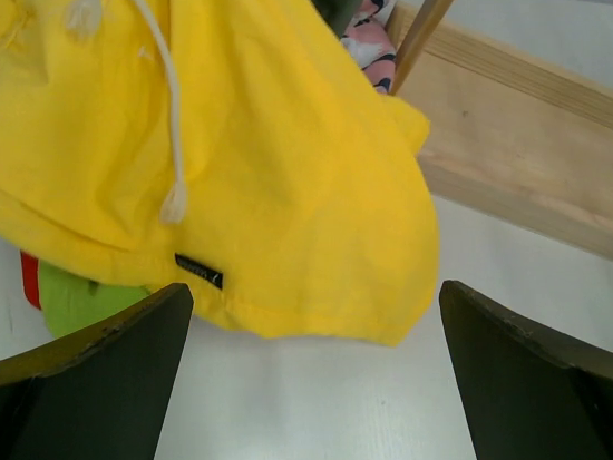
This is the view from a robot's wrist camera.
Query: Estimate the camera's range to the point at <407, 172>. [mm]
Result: roughly 329 mm
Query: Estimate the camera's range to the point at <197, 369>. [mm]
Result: roughly 379 mm
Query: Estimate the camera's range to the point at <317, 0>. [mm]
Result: roughly 406 mm
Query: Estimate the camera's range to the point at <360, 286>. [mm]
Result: roughly 338 mm
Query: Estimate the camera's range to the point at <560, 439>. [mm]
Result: roughly 74 mm
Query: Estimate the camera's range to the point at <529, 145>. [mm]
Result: roughly 591 mm
